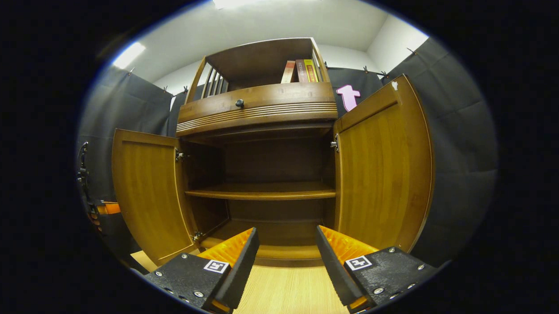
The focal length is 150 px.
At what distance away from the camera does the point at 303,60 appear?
0.576 m

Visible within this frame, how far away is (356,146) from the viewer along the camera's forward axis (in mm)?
276

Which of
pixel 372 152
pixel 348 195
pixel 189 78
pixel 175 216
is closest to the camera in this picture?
pixel 372 152

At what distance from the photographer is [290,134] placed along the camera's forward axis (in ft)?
1.739

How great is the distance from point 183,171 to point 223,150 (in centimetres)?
37.4

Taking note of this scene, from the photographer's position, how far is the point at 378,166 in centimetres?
19.6

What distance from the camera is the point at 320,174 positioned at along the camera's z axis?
0.718 meters

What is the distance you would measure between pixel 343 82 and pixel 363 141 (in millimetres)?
981

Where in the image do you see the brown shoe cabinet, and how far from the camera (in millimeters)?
(257, 109), 401 millimeters

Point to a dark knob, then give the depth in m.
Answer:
(239,103), 0.393 m

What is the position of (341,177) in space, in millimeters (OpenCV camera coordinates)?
(172, 64, 364)

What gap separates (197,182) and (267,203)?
413 millimetres

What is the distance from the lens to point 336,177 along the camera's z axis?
0.404 meters

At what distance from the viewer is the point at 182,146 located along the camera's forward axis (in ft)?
1.483

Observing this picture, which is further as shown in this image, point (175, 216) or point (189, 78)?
point (189, 78)

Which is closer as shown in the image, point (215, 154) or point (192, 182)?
point (192, 182)

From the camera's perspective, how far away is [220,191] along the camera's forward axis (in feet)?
1.602

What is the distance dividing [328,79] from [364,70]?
953 mm

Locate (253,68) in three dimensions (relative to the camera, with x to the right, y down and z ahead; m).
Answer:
(-0.166, -0.646, 0.735)
